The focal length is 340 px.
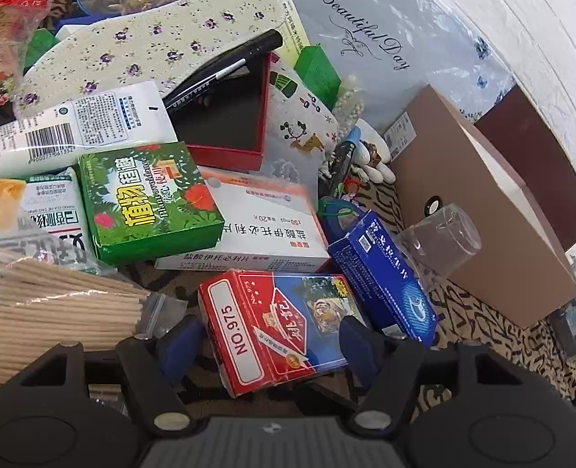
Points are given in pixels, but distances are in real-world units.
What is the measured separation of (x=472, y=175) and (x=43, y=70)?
0.36 meters

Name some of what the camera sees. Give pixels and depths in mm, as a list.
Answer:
- brown carton [482,214]: 281 mm
- green box [148,200]: 145 mm

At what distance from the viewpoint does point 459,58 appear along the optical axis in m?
0.41

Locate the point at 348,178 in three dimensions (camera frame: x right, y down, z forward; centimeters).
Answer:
(6.0, -5.4, 32.9)

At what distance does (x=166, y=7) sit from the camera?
0.608ft

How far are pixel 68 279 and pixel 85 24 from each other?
0.22m

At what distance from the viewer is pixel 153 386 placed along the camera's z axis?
71mm

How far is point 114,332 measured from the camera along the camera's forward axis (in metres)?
0.12

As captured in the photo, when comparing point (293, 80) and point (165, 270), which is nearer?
point (165, 270)

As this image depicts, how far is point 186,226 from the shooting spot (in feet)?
0.48

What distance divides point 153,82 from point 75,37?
0.208ft

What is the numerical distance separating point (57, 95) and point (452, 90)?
0.50m

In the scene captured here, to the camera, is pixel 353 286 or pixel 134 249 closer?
pixel 134 249

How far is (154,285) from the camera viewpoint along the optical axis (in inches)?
6.16

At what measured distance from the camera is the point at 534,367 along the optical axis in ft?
1.24

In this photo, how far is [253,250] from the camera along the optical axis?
184 mm

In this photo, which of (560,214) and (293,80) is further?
(560,214)

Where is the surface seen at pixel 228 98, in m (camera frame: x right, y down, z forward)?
(-0.040, -0.094, 0.220)
